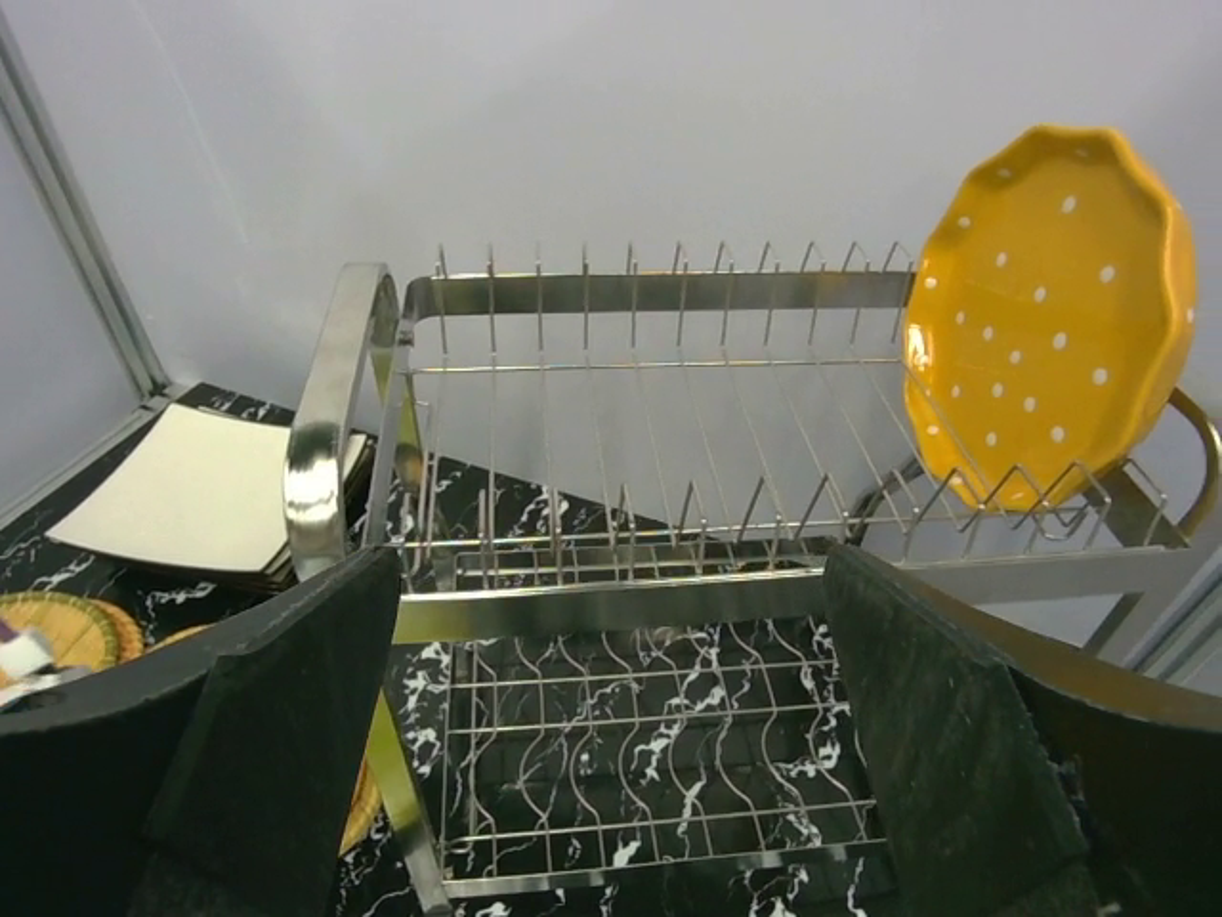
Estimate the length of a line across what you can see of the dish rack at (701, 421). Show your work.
Physical span ≈ 48.0 cm
Opposite edges: (724, 246), (800, 859)
Apparent span = √((800 − 724)² + (859 − 246)²) = 618 px
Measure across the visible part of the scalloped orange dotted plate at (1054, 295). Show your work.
Physical span ≈ 17.8 cm
Opposite edges: (1042, 499), (1057, 126)
Apparent span = √((1057 − 1042)² + (499 − 126)²) = 373 px
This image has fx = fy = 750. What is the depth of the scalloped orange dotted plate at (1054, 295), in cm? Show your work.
Distance from the camera = focal length × physical span / apparent span = 750 × 17.8 / 373 = 35.8 cm
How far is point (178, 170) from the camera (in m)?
0.744
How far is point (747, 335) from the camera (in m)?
0.634
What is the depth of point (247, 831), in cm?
8.8
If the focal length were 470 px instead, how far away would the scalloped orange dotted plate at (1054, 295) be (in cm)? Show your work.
Distance from the camera = focal length × physical span / apparent span = 470 × 17.8 / 373 = 22.4 cm
